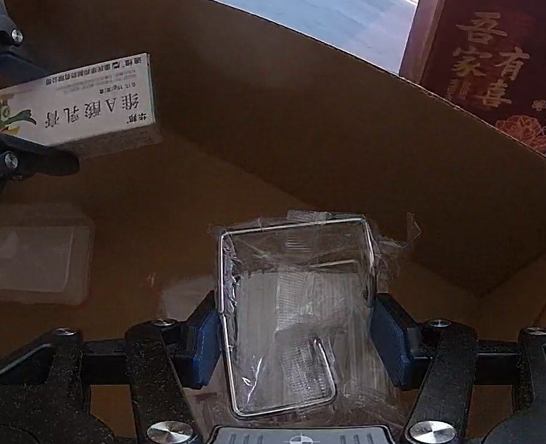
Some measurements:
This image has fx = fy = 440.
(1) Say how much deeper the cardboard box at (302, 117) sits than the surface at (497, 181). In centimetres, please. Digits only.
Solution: 4.4
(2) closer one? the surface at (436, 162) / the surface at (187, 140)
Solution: surface at (436, 162)
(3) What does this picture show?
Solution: A robot gripper holds a clear plastic-wrapped package above the inside of a cardboard box, with a white medicine carton and a clear plastic container also in view.
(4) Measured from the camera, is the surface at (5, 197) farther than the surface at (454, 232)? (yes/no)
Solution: yes
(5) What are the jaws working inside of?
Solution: An open brown cardboard box
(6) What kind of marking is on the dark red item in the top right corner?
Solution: Gold Chinese characters
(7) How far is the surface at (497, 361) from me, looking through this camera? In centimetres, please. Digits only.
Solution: 8.3
